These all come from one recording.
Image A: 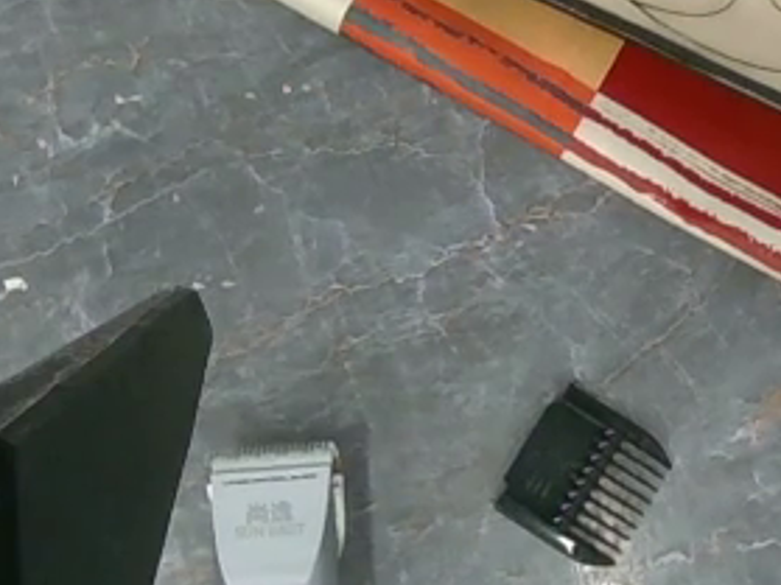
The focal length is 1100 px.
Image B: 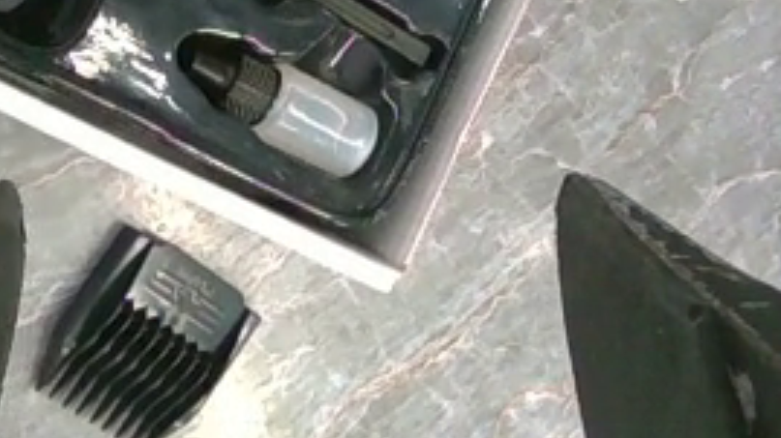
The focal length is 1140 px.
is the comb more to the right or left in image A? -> right
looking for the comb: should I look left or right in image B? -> left
